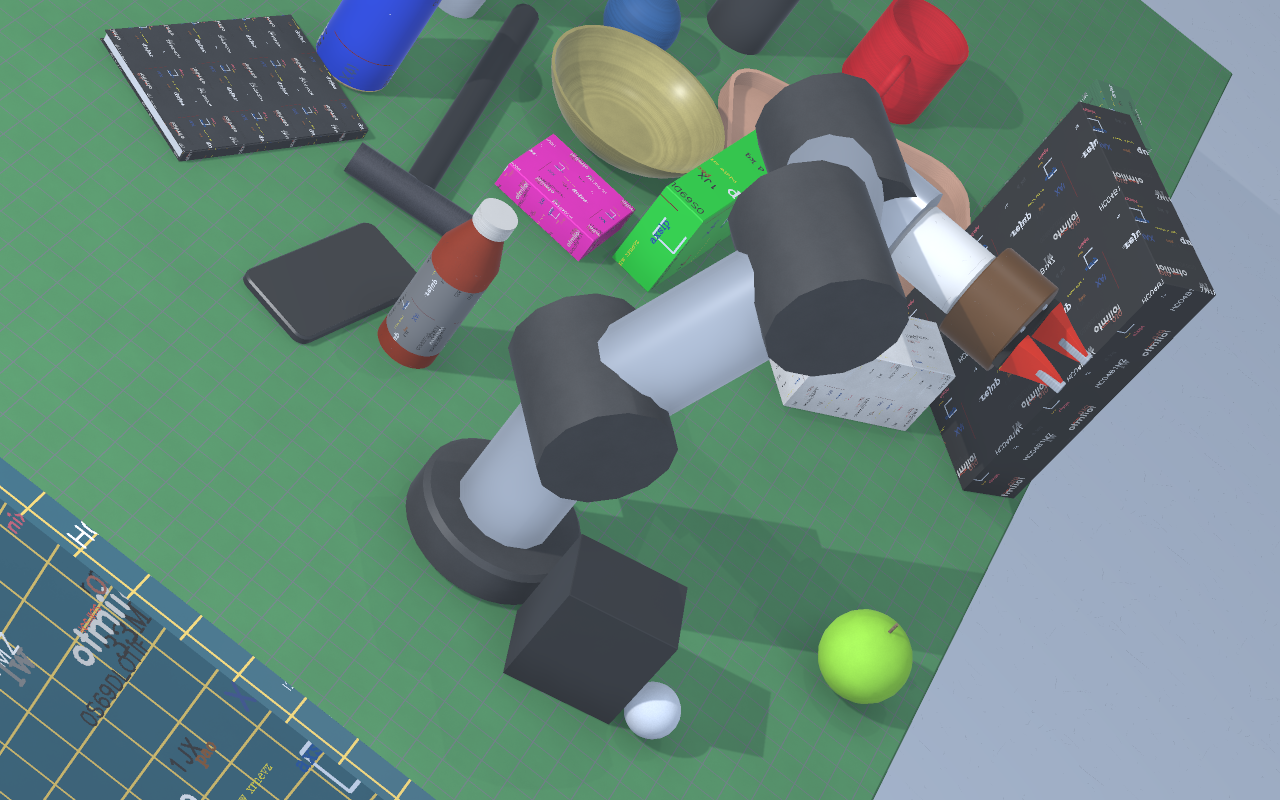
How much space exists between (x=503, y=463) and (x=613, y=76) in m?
0.60

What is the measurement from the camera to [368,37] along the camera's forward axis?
84.54 inches

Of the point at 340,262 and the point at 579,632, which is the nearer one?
the point at 579,632

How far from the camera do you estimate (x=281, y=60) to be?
2148 mm

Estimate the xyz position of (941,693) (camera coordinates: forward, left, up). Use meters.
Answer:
(3.417, -0.379, -0.369)

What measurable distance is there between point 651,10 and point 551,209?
0.905 feet

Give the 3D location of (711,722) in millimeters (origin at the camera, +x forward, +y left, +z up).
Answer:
(1941, -51, -230)

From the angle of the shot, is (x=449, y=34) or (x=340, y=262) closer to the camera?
(x=340, y=262)

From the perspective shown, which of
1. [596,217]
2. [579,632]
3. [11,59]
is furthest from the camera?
[596,217]

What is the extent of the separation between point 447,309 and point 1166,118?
1.17 metres

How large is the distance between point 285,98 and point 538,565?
18.23 inches

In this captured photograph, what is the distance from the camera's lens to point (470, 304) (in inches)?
77.76

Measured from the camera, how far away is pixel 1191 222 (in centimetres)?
450.9

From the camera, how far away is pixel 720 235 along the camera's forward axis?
7.516 feet

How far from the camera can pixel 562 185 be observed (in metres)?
2.21

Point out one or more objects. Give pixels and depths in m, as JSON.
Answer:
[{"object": "book", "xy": [233, 86], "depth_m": 2.097}]

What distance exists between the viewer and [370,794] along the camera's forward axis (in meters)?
1.25

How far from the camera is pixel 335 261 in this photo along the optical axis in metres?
2.03
